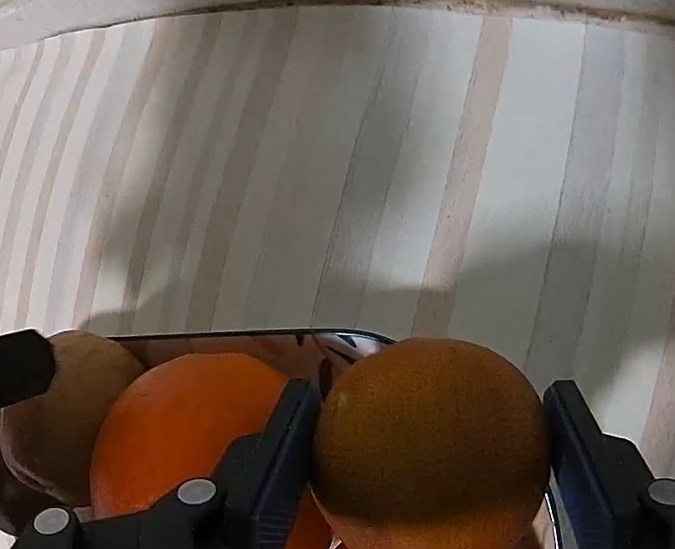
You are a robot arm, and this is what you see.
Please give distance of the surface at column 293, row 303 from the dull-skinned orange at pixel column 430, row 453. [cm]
~11.2 cm
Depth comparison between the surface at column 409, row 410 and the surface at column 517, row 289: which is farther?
the surface at column 517, row 289
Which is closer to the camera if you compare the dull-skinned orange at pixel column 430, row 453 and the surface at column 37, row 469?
the dull-skinned orange at pixel column 430, row 453
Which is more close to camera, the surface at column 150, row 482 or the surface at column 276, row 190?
the surface at column 150, row 482
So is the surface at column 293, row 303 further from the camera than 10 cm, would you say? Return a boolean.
true
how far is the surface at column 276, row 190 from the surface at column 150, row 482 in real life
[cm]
~12.2 cm
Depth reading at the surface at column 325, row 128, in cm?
~19.6 cm
